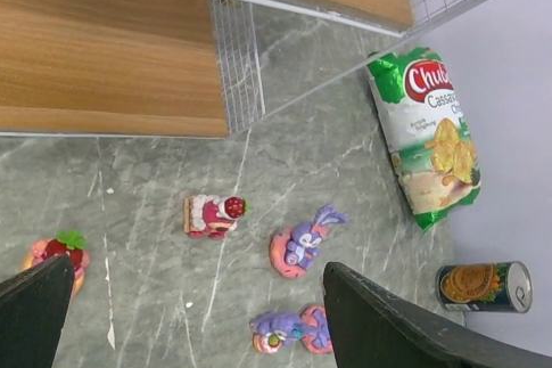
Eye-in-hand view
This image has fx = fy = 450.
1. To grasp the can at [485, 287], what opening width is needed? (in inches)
approximately 2.8 inches
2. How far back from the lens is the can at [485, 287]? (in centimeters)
approximately 64.1 centimeters
